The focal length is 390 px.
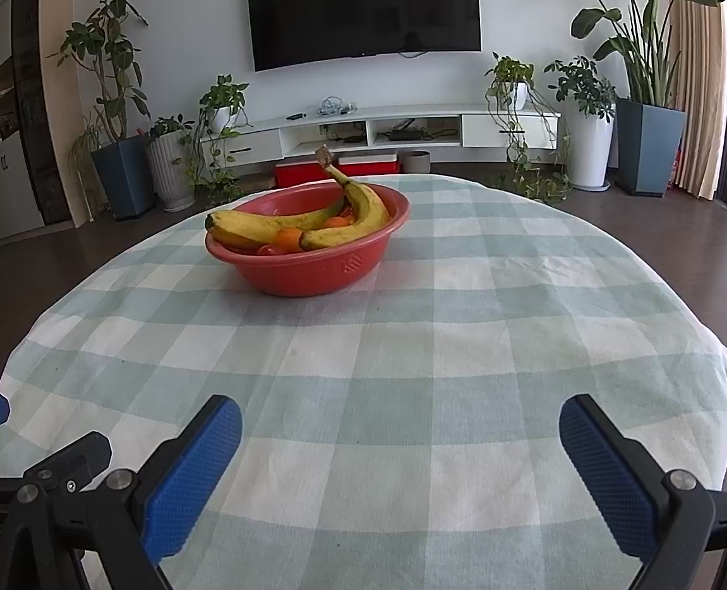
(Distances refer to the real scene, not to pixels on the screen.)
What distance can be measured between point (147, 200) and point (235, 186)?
30.37 inches

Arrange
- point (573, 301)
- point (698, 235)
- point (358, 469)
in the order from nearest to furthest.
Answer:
point (358, 469) → point (573, 301) → point (698, 235)

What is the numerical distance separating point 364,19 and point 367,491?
2320mm

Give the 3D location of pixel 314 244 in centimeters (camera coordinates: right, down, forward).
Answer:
(-3.9, -3.9, 29.8)

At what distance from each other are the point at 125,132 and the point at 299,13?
1.423m

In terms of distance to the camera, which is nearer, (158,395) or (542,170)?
(158,395)

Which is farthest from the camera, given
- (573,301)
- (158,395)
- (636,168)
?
(636,168)

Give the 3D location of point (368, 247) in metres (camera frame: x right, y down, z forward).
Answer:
(0.004, -0.038, 0.310)

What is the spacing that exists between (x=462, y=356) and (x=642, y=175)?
84.67 inches

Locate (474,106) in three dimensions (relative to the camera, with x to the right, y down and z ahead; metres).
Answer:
(0.595, -1.038, 1.886)

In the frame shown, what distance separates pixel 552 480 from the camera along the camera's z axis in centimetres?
15.9

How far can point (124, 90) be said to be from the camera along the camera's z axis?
2001mm

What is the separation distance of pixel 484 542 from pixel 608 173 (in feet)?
8.014

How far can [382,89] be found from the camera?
2.069 m

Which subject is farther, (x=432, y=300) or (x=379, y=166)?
(x=379, y=166)

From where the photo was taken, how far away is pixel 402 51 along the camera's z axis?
1.878m

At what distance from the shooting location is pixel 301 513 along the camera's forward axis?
16.6 centimetres

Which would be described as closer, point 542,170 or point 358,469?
point 358,469

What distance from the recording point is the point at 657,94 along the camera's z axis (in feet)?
4.614

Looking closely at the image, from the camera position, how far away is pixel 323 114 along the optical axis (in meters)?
2.069

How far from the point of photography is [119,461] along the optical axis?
194mm

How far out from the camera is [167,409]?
9.18 inches

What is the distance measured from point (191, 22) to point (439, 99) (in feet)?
5.651
